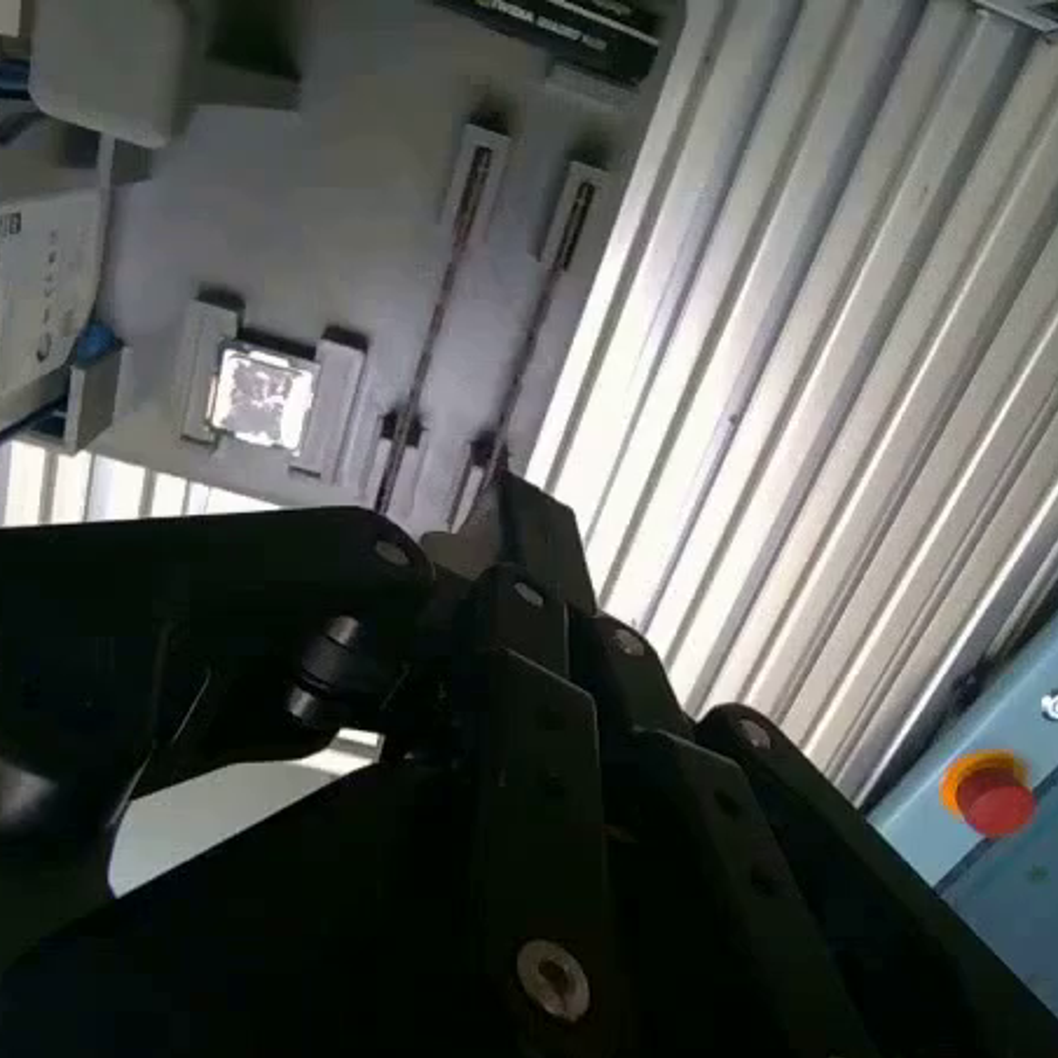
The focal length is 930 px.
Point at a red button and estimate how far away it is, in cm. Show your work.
Pixel: (995, 806)
Opposite edges: (967, 775), (1019, 827)
Apparent span = sqrt((1019 - 967)**2 + (827 - 775)**2) = 74 px
True span ~ 3.2 cm
Distance from the camera = focal length * true span / apparent span = 930 * 3.2 / 74 = 40.2 cm
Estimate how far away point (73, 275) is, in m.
0.304
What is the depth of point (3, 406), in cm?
27.6
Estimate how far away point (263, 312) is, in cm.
33.9
